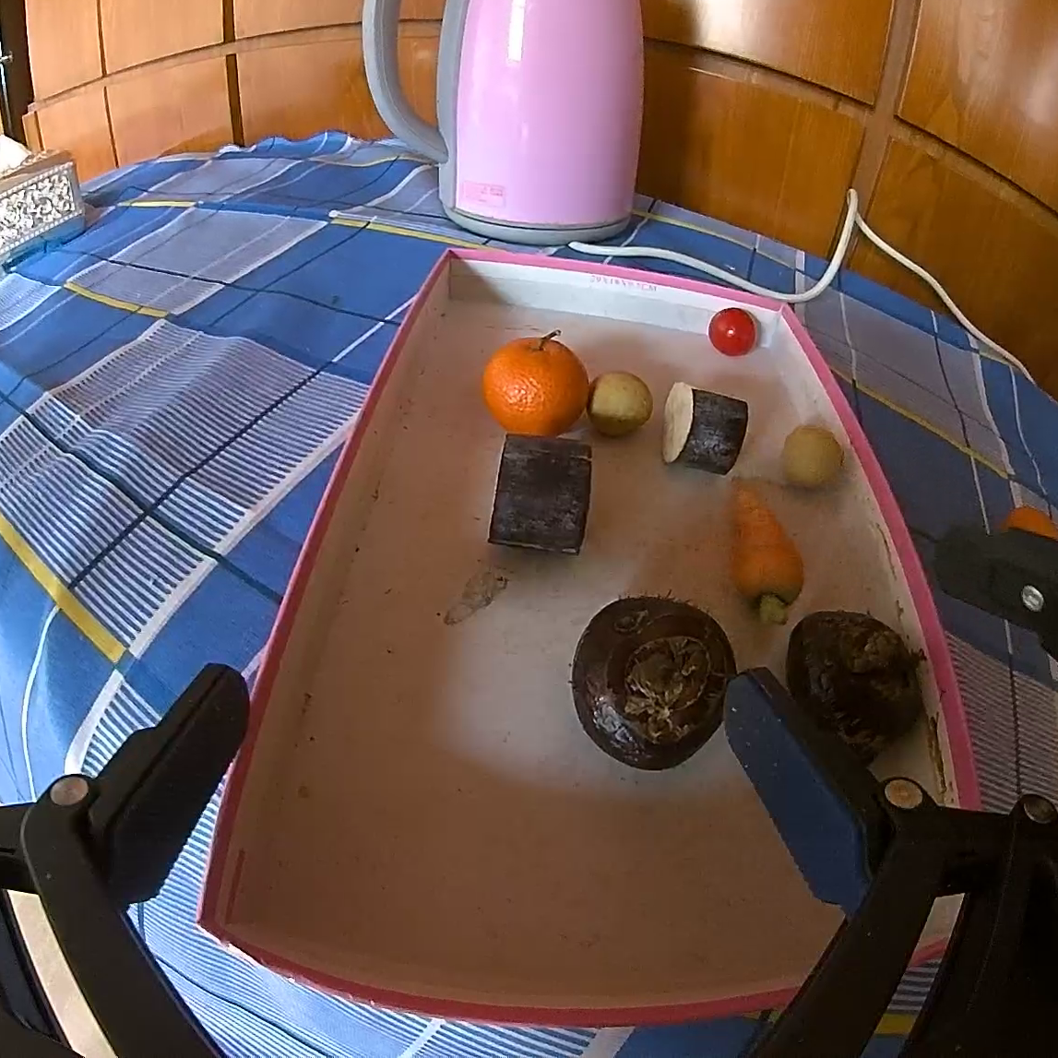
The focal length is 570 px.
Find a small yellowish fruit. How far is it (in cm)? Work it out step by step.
Location: (622, 406)
Endpoints: (619, 372), (619, 435)
Size in pixels = 435 - 372 = 63 px
Real size: about 2.4 cm
Distance from the camera = focal length * real size / size in pixels = 570 * 2.4 / 63 = 21.7 cm
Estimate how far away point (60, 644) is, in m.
0.147
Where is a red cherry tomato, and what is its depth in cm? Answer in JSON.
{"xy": [734, 331], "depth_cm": 26.0}
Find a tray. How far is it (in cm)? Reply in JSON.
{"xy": [427, 839], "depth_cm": 12.0}
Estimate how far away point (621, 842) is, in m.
0.120
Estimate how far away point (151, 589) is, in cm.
16.2
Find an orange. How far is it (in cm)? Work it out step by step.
Location: (535, 381)
Endpoints: (484, 398), (586, 376)
Size in pixels = sqrt((586 - 484)^2 + (398 - 376)^2) = 104 px
Real size: about 3.8 cm
Distance from the camera = focal length * real size / size in pixels = 570 * 3.8 / 104 = 20.8 cm
